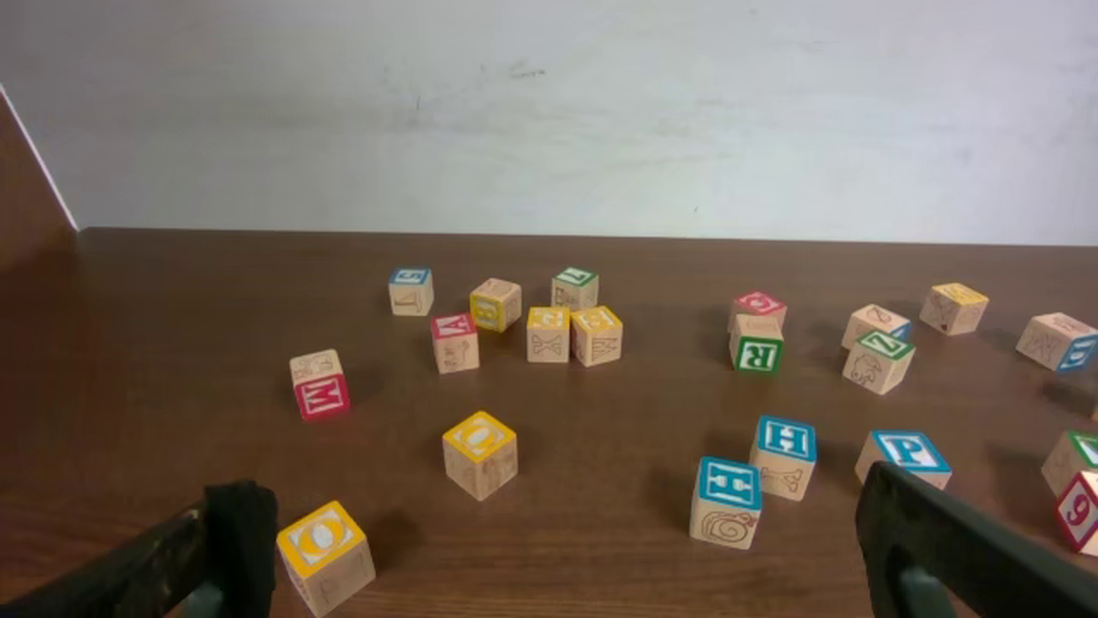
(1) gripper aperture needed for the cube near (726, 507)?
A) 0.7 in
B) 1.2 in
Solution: B
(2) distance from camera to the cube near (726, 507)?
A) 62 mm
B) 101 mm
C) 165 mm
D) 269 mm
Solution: D
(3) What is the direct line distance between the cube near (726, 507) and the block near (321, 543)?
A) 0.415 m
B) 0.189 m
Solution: B
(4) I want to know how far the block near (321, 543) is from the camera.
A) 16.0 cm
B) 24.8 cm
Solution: B
